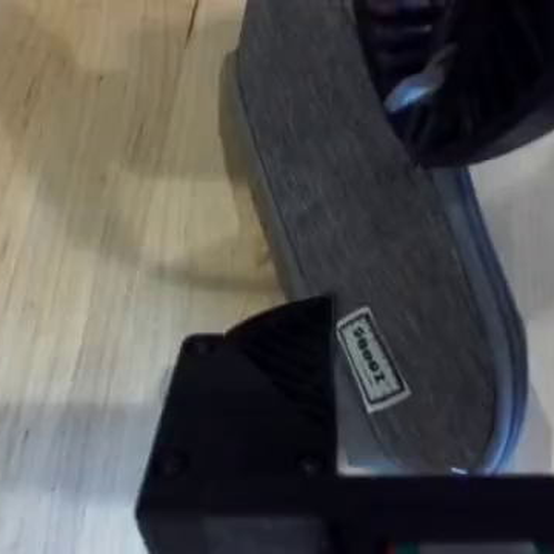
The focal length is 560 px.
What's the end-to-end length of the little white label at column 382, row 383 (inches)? 1.5 inches
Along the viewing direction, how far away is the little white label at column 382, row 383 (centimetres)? 20.4 centimetres
